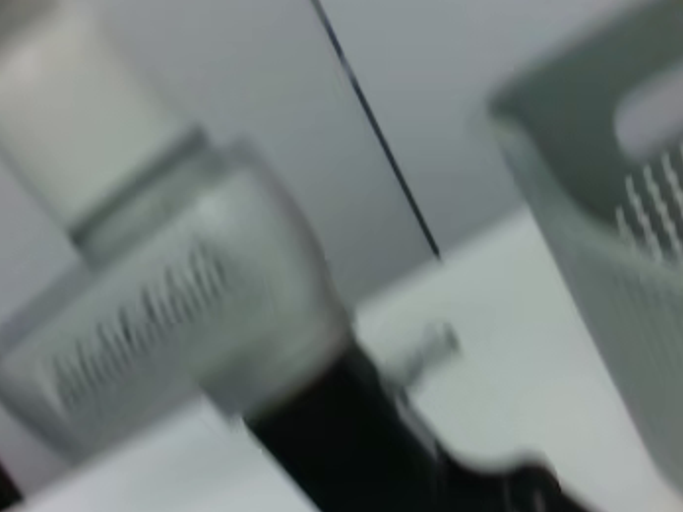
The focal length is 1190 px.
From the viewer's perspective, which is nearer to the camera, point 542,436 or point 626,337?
point 626,337

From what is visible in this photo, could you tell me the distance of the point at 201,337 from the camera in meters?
0.369

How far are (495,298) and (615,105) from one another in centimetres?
26.3

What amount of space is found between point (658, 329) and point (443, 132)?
1.845ft

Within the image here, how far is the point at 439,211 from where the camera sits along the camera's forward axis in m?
0.987

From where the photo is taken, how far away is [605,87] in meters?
0.522

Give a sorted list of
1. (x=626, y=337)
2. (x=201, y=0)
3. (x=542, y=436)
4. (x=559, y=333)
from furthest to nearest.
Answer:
(x=201, y=0) → (x=559, y=333) → (x=542, y=436) → (x=626, y=337)

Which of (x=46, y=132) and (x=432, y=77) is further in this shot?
(x=432, y=77)

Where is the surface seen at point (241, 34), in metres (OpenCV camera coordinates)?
(-0.076, -0.168, 0.907)

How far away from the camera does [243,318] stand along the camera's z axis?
369 millimetres

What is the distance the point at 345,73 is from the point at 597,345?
1.601 ft

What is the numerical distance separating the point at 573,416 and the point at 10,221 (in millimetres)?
461

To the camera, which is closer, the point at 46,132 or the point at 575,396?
the point at 46,132

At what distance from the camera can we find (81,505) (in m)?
0.777

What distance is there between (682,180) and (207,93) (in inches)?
17.85

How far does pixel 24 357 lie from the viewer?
37.0 cm

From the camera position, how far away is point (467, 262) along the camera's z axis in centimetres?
83.7

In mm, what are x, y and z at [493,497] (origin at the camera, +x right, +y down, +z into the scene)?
(52, 83, 410)

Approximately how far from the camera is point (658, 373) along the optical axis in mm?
443

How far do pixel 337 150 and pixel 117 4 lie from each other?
0.204 m

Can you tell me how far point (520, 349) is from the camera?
69.8 centimetres

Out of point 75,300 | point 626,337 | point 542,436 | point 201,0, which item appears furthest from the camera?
point 201,0

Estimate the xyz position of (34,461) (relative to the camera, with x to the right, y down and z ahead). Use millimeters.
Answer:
(-240, 161, 917)
